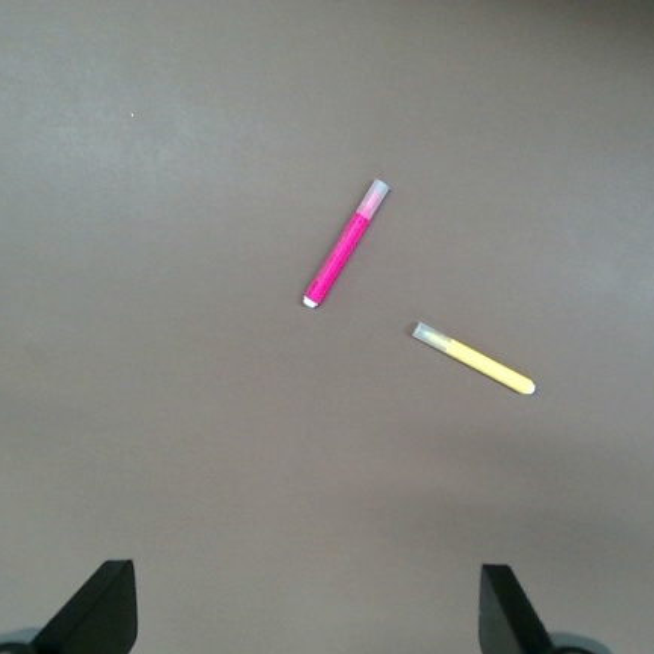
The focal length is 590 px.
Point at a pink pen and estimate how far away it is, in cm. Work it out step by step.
Position in the image: (361, 218)
Edge pixels: (307, 306), (383, 182)
Size in the image = √((383 - 307)² + (306 - 182)²) = 145 px
Physical size ≈ 13.4 cm
Distance from the camera = focal length × physical size / size in the image = 590 × 13.4 / 145 = 54.5 cm
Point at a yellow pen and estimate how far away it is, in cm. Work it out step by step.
Position in the image: (426, 333)
Edge pixels: (415, 328), (533, 391)
Size in the image = √((533 - 415)² + (391 - 328)²) = 134 px
Physical size ≈ 13.3 cm
Distance from the camera = focal length × physical size / size in the image = 590 × 13.3 / 134 = 58.6 cm
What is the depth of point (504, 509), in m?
0.606
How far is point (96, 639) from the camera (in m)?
0.126
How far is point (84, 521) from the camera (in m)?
0.596
